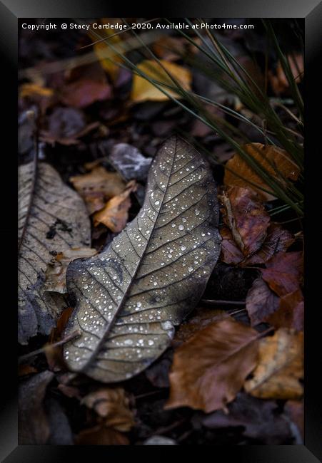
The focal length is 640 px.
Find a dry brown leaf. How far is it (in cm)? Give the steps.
Location: (213, 366)
Endpoints: (168, 408), (248, 326)
Size in the image = √((248 − 168)² + (408 − 326)²) = 115 px
True size ≈ 6.8 cm
Distance = focal length × true size / size in the image = 640 × 6.8 / 115 = 37.8 cm
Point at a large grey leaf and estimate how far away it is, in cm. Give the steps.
Location: (146, 271)
Endpoints: (92, 376), (203, 160)
Size in the image = √((203 − 92)² + (376 − 160)²) = 243 px
True size ≈ 16.1 cm
Distance = focal length × true size / size in the image = 640 × 16.1 / 243 = 42.4 cm
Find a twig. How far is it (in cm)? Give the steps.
Location: (49, 346)
Endpoints: (18, 360), (81, 333)
Size in the image = √((81 − 18)² + (360 − 333)²) = 69 px
True size ≈ 4.3 cm
Distance = focal length × true size / size in the image = 640 × 4.3 / 69 = 39.9 cm
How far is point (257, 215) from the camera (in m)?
0.449
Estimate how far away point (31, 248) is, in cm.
47.8
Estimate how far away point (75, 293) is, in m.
0.428
